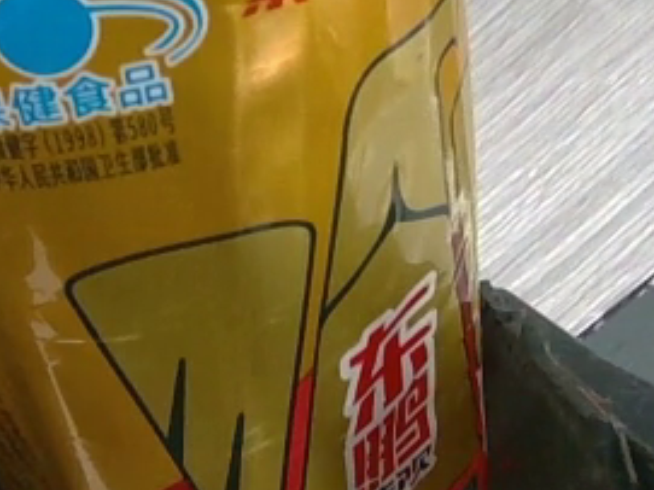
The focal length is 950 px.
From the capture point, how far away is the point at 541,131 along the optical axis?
0.339 m

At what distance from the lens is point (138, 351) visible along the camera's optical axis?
0.088m

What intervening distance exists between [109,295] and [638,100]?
29.1 centimetres

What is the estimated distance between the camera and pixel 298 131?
0.084 meters

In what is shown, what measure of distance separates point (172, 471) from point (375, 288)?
27 millimetres

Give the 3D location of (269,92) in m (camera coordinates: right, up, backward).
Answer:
(-0.005, 0.013, -0.080)

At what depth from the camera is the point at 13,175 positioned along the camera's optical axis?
8.0 cm

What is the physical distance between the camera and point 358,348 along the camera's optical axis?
99 mm

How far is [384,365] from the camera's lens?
0.103 metres

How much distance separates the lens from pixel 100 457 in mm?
94

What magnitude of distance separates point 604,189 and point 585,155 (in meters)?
0.014

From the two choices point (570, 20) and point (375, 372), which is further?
point (570, 20)

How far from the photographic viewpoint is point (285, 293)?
0.090m

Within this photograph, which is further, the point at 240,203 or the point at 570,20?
the point at 570,20

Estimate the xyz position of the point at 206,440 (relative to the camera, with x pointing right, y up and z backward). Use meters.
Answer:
(-0.012, -0.019, -0.094)

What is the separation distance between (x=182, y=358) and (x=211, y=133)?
0.022 metres

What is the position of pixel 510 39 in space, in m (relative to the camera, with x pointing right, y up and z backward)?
(0.064, 0.072, -0.332)

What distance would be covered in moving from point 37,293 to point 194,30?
0.029 metres

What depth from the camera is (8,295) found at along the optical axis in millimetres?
87

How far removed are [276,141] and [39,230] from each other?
2.2 centimetres
